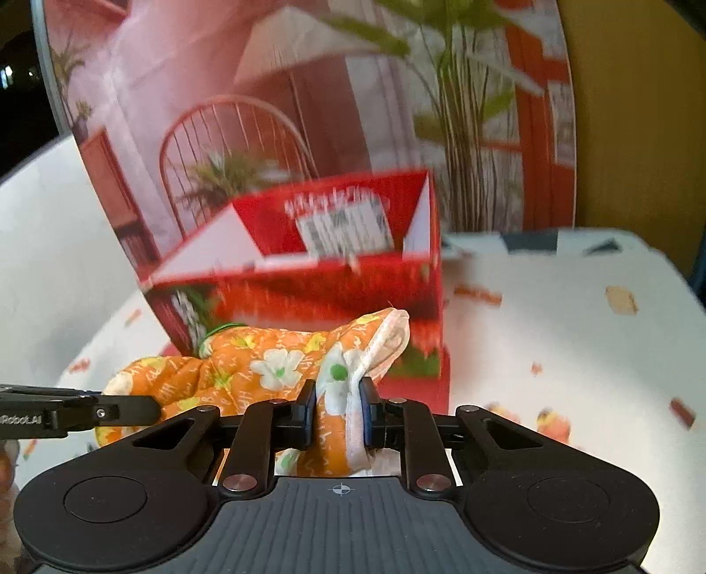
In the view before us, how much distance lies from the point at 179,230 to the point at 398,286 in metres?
0.752

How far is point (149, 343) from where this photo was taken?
44.5 centimetres

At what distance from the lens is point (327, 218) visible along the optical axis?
44.9 cm

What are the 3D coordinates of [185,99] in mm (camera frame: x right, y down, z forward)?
(-333, -449, 547)

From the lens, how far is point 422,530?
0.043 metres

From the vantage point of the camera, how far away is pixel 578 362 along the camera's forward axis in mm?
246

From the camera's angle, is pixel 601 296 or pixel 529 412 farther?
pixel 601 296

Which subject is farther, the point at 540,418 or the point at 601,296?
the point at 601,296

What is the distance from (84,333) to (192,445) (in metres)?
1.363

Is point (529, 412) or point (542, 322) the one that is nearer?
point (529, 412)

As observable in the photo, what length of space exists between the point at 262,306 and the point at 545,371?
0.851ft

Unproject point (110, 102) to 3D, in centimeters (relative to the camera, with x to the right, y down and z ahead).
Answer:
(-59.4, -53.1, 56.8)

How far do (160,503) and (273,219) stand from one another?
46.2 centimetres

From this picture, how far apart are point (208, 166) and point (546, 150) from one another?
686mm

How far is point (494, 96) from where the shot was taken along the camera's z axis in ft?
1.376

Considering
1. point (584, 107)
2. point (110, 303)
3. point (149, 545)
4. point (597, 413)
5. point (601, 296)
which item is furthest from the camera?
point (110, 303)

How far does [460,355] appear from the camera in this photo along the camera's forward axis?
0.300 m

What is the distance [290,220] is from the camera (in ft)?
1.528

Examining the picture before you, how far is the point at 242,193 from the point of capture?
2.215 ft

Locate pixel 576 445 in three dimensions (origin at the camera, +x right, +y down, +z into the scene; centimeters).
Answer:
(18.1, 10.6, 18.9)

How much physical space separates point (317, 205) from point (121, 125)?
0.648 metres

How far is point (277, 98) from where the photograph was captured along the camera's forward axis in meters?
0.520

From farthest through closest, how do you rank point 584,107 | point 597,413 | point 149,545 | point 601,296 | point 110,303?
point 110,303
point 584,107
point 601,296
point 597,413
point 149,545
